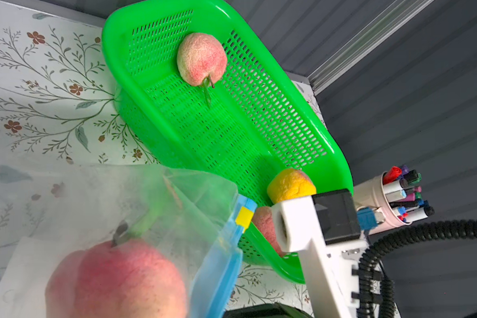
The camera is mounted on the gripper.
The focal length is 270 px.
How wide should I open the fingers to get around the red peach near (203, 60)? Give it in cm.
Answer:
7 cm
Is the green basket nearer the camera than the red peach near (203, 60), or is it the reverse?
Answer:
the red peach
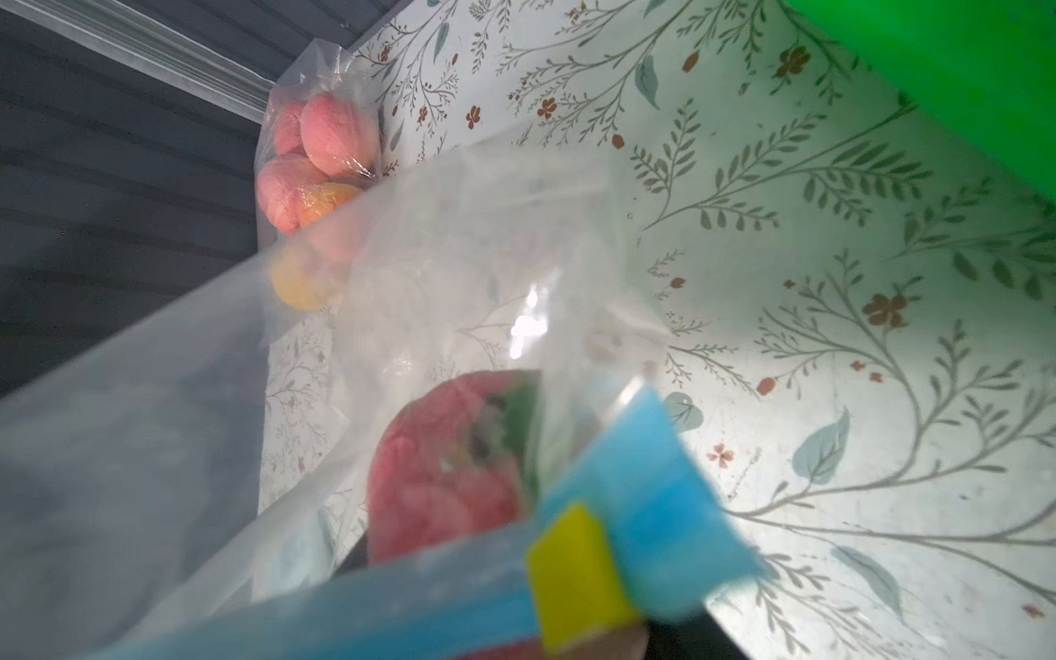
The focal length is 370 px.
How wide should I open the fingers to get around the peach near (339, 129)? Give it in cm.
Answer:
7 cm
